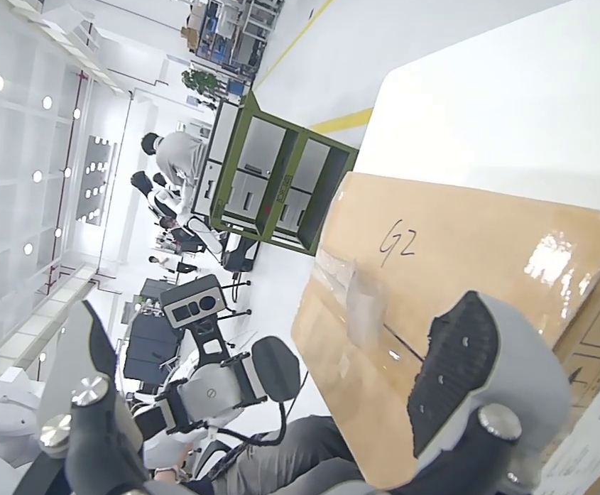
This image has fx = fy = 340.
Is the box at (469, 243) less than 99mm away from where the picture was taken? nope
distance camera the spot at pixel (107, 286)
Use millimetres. 6076
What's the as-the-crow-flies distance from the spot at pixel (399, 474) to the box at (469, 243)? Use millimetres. 173
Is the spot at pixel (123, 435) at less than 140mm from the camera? yep
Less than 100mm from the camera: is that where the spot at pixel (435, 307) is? nope
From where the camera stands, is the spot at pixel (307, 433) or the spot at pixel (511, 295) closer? spot at pixel (511, 295)
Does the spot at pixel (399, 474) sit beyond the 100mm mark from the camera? yep
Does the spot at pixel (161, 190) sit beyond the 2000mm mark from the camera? yep
